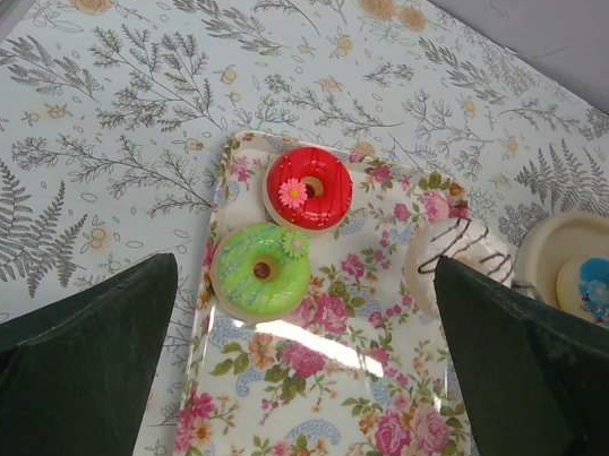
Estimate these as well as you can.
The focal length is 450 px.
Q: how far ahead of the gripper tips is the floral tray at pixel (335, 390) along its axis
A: 2.4 cm
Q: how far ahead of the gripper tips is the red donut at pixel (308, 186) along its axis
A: 14.3 cm
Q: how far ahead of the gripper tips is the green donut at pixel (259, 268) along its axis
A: 8.0 cm
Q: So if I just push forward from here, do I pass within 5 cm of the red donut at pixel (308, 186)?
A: no
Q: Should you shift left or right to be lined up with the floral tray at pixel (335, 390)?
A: right
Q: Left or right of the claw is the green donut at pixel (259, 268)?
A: left
